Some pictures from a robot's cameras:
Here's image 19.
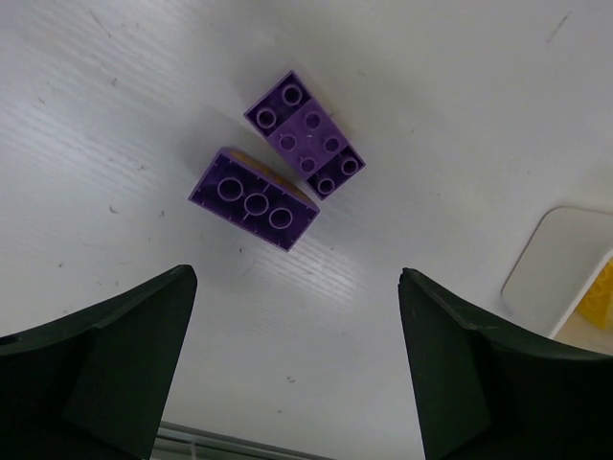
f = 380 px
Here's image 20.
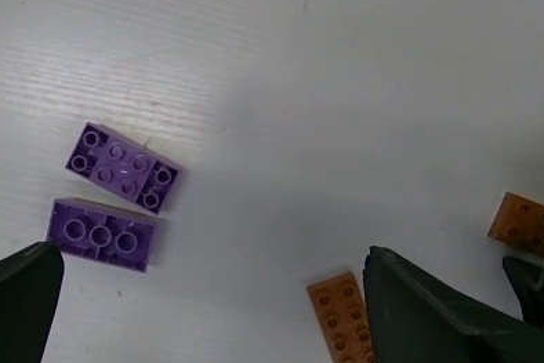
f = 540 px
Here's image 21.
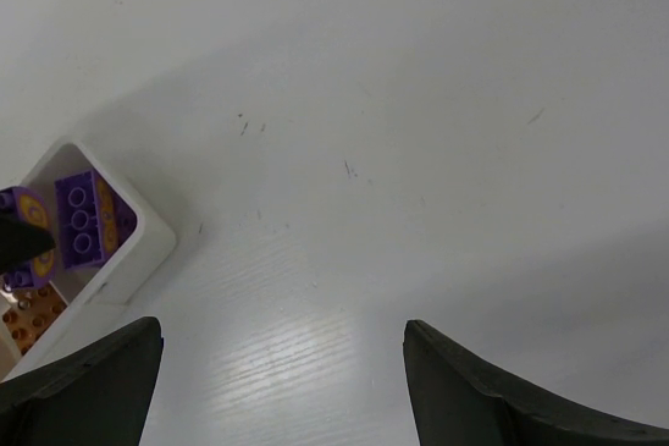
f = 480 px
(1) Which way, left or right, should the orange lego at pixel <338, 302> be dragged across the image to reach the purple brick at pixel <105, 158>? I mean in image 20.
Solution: left
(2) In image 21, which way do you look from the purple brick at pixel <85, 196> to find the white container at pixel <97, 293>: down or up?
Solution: down
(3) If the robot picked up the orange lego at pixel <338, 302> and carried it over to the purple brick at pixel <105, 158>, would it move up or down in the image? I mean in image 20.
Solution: up
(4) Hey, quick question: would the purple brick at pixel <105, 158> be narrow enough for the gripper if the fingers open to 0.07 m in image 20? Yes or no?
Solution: yes
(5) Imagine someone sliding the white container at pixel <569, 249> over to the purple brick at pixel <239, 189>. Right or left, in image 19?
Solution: left
